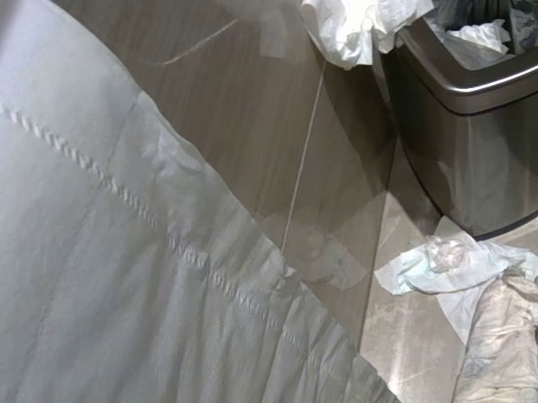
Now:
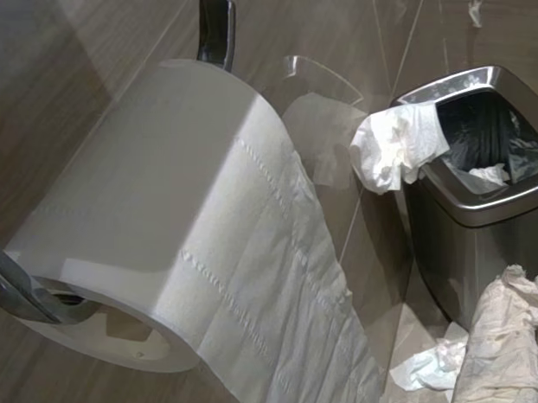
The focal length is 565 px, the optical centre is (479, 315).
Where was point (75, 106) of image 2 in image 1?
out of view
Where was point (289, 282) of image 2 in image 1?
[173, 307]
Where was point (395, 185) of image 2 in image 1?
[366, 57]
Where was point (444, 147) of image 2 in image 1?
[427, 5]
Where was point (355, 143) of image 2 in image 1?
[309, 2]
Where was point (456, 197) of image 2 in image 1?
[443, 75]
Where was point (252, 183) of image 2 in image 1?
[43, 184]
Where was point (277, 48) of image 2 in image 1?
out of view
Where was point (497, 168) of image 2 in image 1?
[495, 25]
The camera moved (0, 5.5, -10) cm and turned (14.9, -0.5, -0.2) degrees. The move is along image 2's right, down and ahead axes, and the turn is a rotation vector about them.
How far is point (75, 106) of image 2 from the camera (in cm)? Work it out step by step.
Match in image 1: out of view, so can't triangulate
Depth: about 24.9 cm
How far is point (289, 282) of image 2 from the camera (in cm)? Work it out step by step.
Match in image 1: (173, 307)
Lens distortion: small
Corrected for the turn = (173, 307) rotated by (-14.9, 0.5, 0.2) degrees = (170, 455)
Parallax in y = 455 - 282 = 173 px
Pixels from centre = 455 - 315 = 140 px
Depth = (focal length * move down - pixels from centre * move ahead) / parallax = (565 * 5.5 - 140 * (-10)) / 173 = (3107.5 - (-1400)) / 173 = 4507.5 / 173 = 26.1 cm
